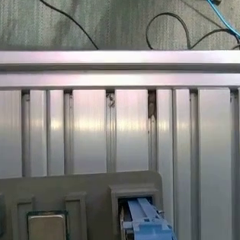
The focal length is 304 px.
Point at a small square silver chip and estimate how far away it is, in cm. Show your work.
Position in the image: (48, 230)
Opposite edges: (28, 231), (65, 231)
Span in the image = 65 - 28 = 37 px
True span ≈ 3.3 cm
Depth = focal length * true span / span in the image = 304 * 3.3 / 37 = 27.1 cm
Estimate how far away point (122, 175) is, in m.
0.280
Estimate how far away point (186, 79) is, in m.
0.289
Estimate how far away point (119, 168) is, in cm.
28.6
